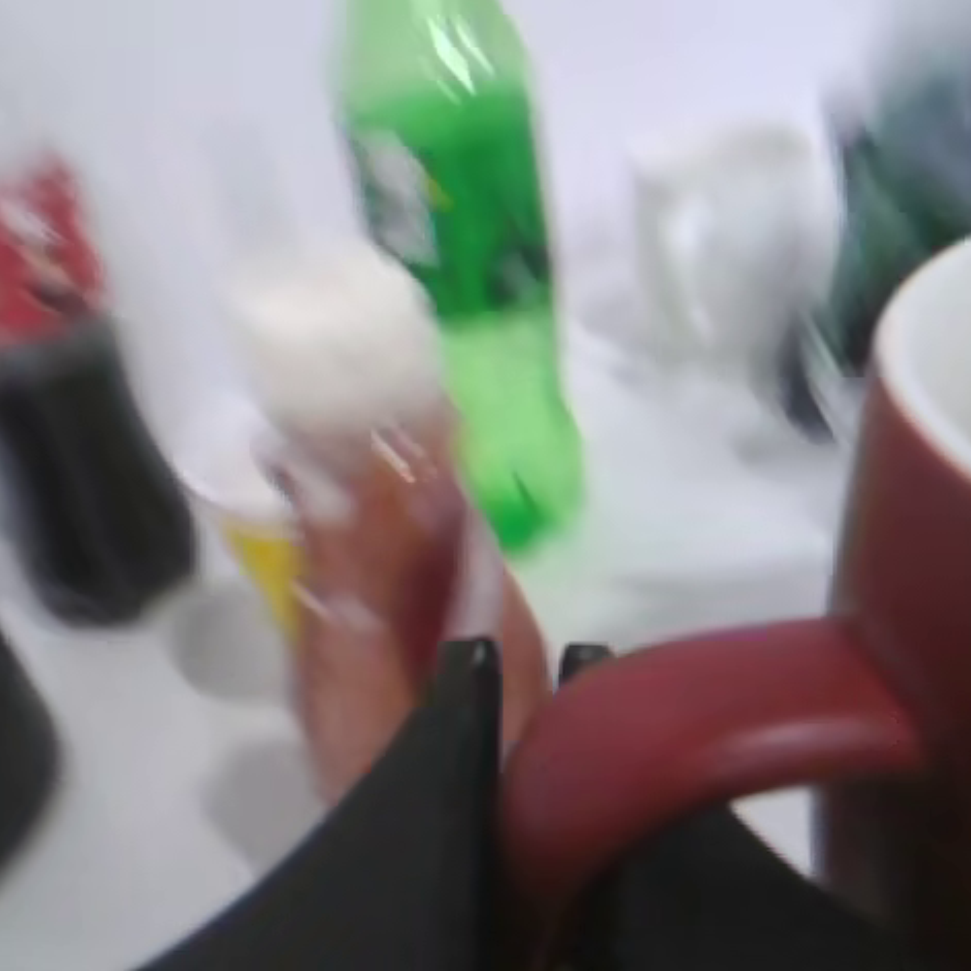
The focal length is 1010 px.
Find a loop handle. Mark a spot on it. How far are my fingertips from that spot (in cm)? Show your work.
Where the fingertips would meet: at (527, 741), depth ≈ 12.0 cm
Loop handle: at (710, 704), depth ≈ 7.3 cm
Ahead = object depth − fingertip depth = 7.3 − 12.0 = -4.7 cm
Right of the fingertips ≈ 1.2 cm
Down from the fingertips ≈ -1.7 cm
Distance = √(ahead² + right² + down²) = √((-4.7)² + 1.2² + (-1.7)²) = 5.1 cm
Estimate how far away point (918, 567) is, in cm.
7.6
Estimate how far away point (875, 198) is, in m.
0.329
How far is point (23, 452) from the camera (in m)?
0.328
